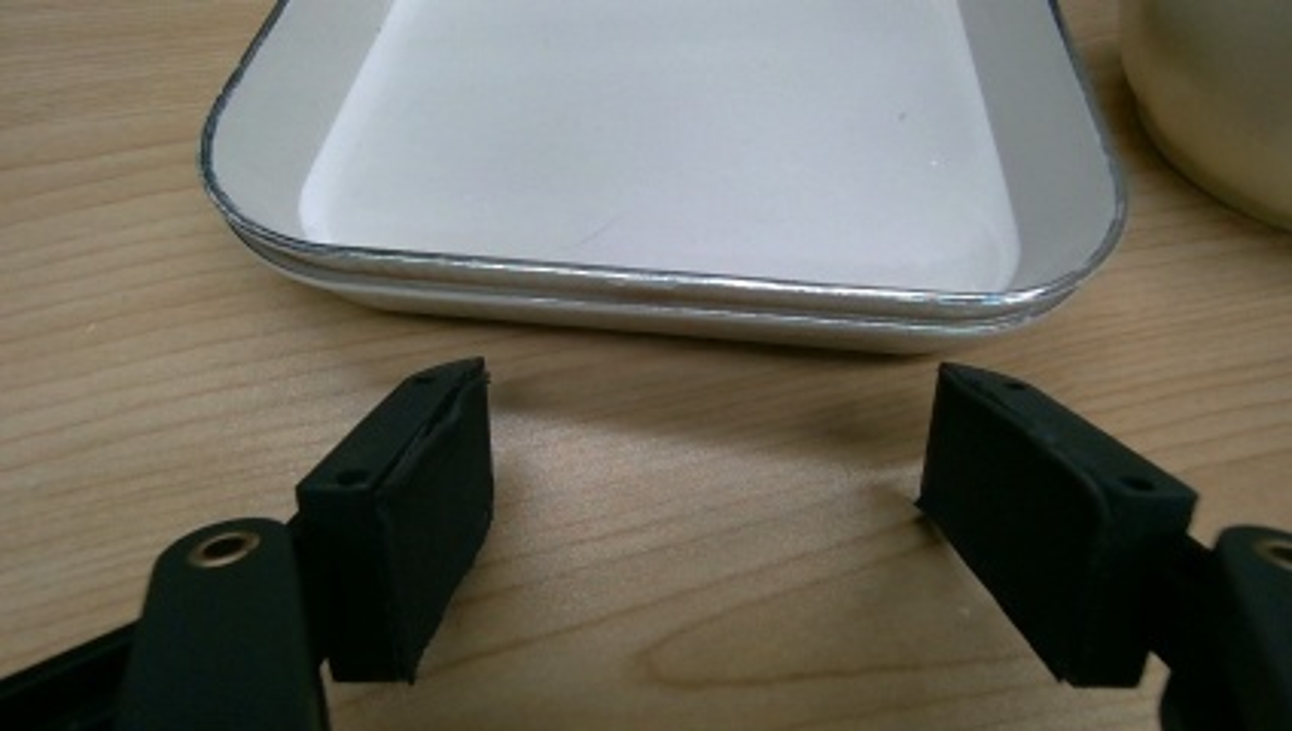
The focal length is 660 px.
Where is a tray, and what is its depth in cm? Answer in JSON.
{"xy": [781, 172], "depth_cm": 13.4}
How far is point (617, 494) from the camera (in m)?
0.106
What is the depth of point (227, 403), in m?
0.112
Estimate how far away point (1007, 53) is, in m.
0.141
